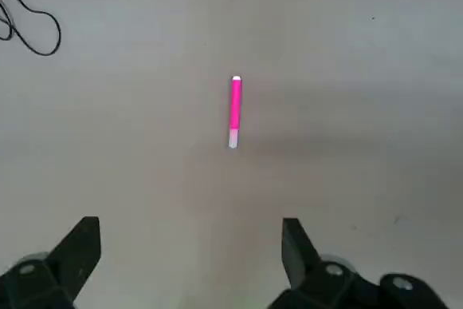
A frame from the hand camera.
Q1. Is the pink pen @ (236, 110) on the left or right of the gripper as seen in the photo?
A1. right

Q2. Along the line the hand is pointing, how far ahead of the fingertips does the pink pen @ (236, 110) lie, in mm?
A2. about 426mm

